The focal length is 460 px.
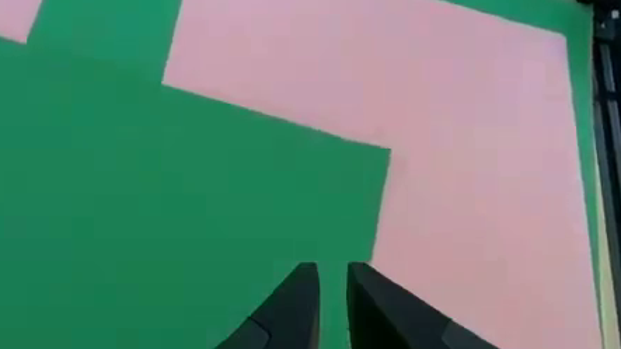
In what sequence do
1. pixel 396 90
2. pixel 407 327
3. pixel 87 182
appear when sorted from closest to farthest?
pixel 407 327, pixel 87 182, pixel 396 90

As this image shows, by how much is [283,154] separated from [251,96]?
3.6 cm

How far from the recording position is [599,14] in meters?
0.319

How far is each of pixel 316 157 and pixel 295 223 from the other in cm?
3.7

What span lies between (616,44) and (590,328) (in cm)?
18.2

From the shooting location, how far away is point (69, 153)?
0.647ft

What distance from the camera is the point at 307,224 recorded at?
0.216m

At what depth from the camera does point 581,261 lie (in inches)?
9.83

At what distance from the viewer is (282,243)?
209 millimetres

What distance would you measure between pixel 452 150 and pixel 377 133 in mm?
43

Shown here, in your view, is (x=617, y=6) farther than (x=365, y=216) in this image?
Yes

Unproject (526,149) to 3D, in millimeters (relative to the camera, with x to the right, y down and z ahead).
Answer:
(122, -14, 268)

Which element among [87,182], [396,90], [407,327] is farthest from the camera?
[396,90]

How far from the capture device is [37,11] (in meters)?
0.219

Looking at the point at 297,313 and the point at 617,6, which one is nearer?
the point at 297,313

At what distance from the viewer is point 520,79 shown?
28.8cm

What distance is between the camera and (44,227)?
0.598ft

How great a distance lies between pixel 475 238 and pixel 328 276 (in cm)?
8.4

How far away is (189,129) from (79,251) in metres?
0.075

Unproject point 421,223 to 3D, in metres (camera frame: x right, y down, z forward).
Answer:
(0.056, 0.025, 0.234)

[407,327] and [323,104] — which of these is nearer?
[407,327]

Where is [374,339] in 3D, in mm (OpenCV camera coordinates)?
(11, 28, 75)

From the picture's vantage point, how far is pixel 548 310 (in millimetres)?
234
